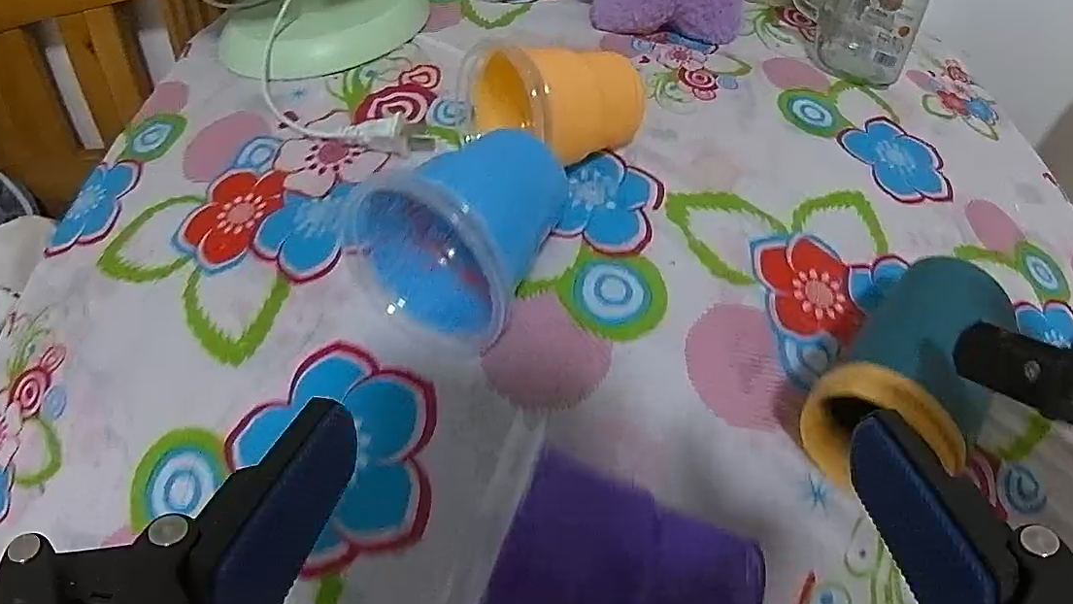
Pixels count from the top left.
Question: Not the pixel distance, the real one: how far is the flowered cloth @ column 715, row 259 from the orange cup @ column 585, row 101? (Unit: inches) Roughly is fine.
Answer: 4 inches

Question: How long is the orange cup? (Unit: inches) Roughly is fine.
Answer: 4 inches

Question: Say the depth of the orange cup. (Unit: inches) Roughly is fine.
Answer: 11 inches

